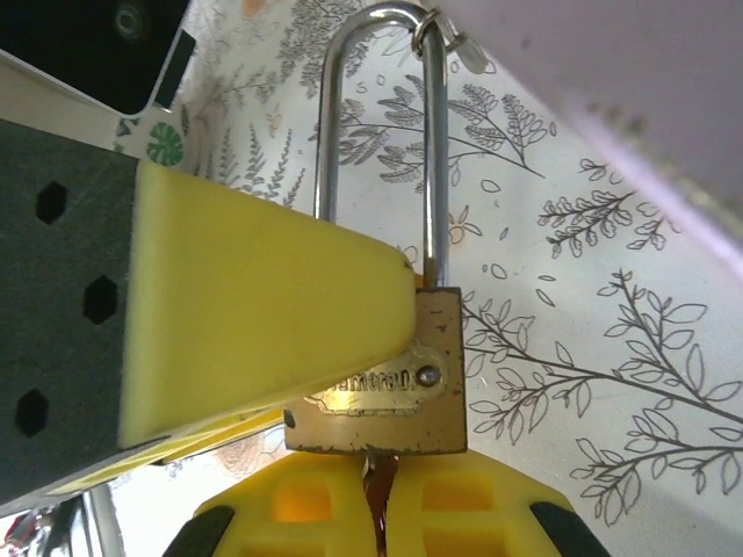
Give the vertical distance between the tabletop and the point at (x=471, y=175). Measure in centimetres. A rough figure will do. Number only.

0

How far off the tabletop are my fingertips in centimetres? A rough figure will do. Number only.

3

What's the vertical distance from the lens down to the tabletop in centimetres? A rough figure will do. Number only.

10

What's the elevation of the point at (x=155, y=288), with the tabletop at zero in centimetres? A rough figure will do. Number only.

8

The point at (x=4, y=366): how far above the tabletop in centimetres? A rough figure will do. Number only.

9

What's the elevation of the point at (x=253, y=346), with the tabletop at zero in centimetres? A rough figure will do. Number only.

7

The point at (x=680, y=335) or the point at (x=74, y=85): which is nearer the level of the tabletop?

point at (x=680, y=335)

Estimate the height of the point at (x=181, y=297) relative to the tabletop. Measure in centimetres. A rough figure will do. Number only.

8

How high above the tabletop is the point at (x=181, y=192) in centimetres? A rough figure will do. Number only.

8

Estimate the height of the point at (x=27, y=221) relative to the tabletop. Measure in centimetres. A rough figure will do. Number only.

9

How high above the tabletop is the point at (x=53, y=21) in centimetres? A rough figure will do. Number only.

9

